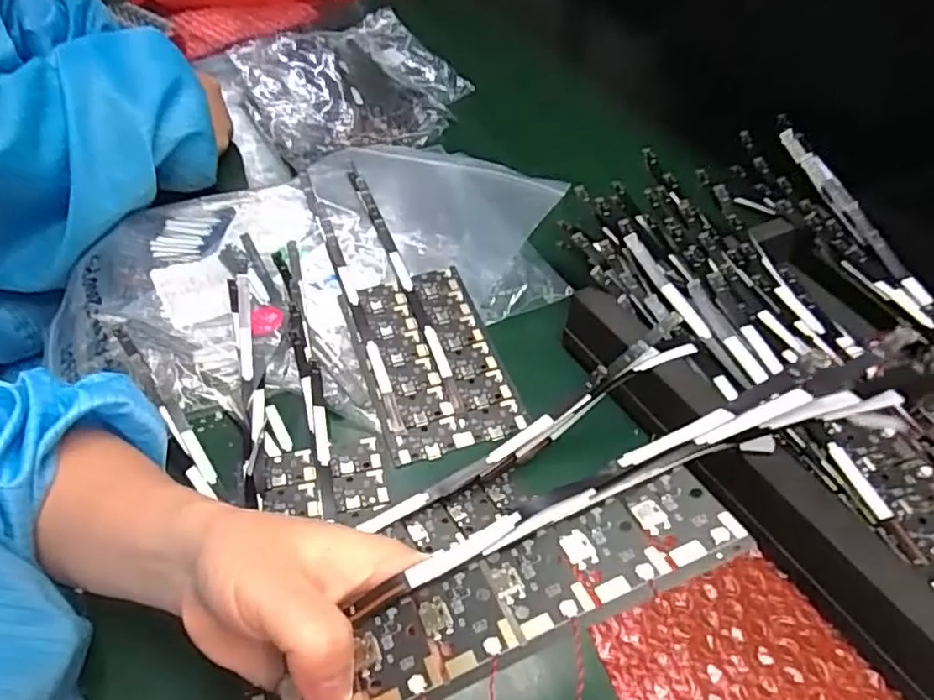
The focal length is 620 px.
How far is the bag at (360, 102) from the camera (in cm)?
60.6
